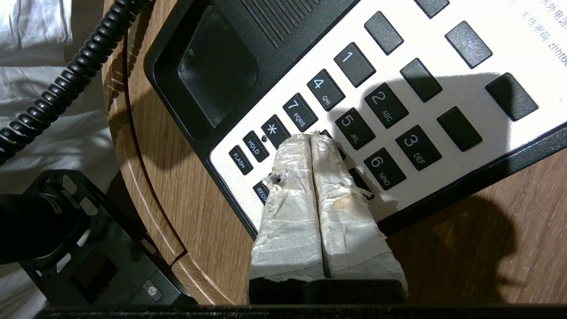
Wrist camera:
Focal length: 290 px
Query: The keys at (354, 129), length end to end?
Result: about 1.5cm
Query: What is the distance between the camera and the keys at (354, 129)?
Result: about 11.4cm
